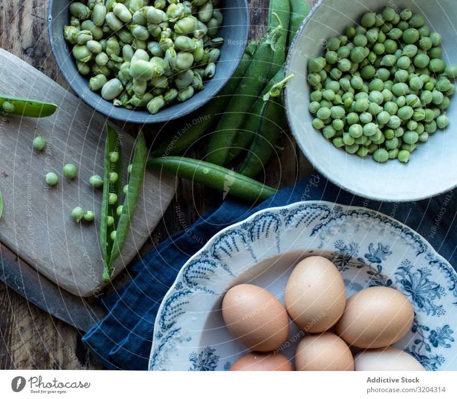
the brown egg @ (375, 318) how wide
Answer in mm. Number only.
40
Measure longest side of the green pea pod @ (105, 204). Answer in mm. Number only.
108
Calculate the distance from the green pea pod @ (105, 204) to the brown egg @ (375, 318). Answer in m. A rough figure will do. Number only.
0.20
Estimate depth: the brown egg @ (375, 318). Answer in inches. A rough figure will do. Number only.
17
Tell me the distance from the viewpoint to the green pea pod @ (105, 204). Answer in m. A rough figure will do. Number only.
0.47
